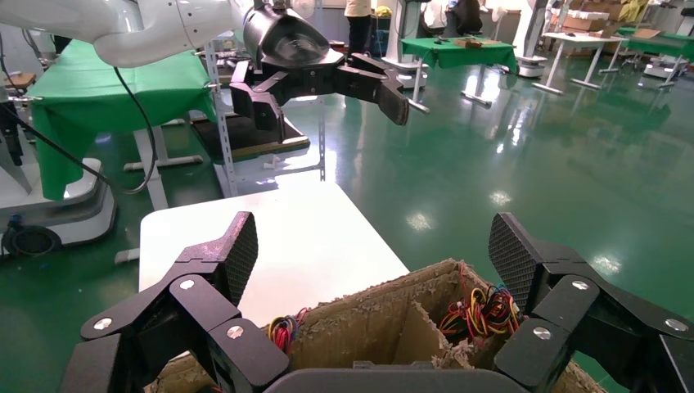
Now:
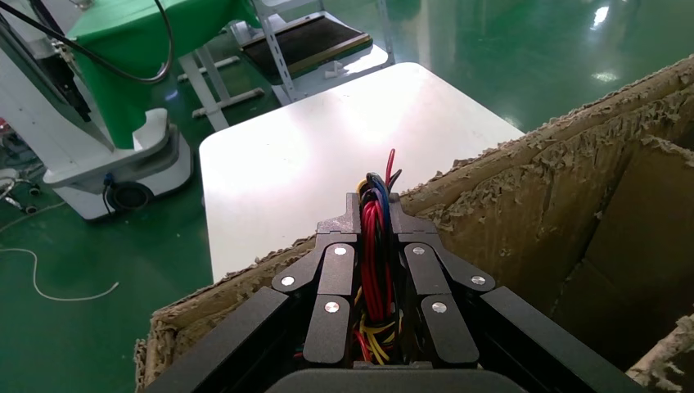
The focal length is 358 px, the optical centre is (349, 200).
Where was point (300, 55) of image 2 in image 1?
[245, 143]
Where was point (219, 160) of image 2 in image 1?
[158, 238]
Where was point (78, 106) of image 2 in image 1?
[14, 150]
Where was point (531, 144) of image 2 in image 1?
[357, 298]
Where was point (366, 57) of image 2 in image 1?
[302, 156]
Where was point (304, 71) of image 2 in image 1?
[246, 157]
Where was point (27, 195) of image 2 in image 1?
out of view
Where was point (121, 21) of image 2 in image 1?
[89, 93]
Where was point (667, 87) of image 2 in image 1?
[428, 276]
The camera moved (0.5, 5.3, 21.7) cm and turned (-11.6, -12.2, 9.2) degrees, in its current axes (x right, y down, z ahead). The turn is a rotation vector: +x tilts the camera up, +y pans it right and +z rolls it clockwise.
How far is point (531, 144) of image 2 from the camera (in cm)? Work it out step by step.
In image 1: (357, 298)
Lens distortion: small
With the camera's turn undone = (357, 298) rotated by (11.6, 12.2, -9.2) degrees = (443, 216)
Shift in x = 443 - 531 = -88 px
Pixels from centre = 443 - 349 = 94 px
Depth = (focal length * move right - pixels from centre * move ahead) / shift = (358 * 0.5 - 94 * 21.7) / (-88) = (179 - 2039.8) / (-88) = -1860.8 / (-88) = 21.1 cm
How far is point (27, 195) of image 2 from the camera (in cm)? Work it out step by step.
In image 1: out of view, so can't triangulate
Depth by eye: about 232.5 cm
